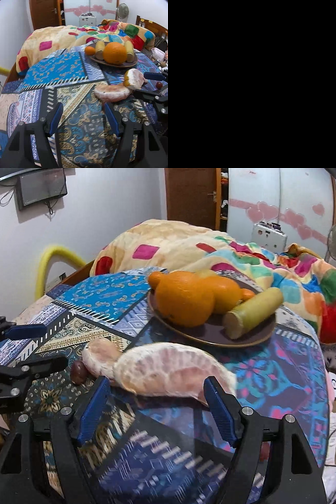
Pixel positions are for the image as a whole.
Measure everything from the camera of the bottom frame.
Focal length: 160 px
From the surface at 22,357 to the pomelo segments near 176,372 it is 0.22 meters.
The camera sees the surface at 138,436 at a depth of 0.11 meters.
Seen from the camera, of the surface at 255,277 and the pomelo segments near 176,372 the further one is the surface at 255,277.
